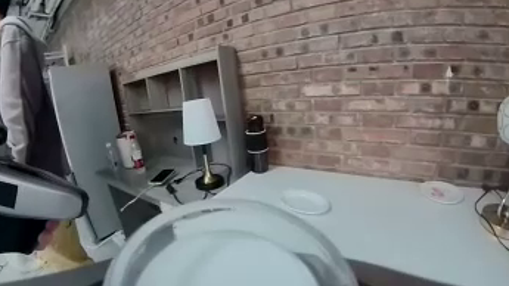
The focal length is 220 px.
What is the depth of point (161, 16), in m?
1.269
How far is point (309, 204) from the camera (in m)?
0.700
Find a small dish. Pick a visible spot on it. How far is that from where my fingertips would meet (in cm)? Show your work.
Where the fingertips would meet: at (213, 249), depth: about 10.7 cm
Small dish: at (306, 202), depth: about 71.1 cm
Forward = object depth - fingertip depth = 71.1 - 10.7 = 60.4 cm
Right of the fingertips: about 27.1 cm
Down from the fingertips: about 14.3 cm
Straight-line distance = sqrt(forward^2 + right^2 + down^2) = sqrt(60.4^2 + 27.1^2 + 14.3^2) = 67.7 cm
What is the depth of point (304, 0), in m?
0.763
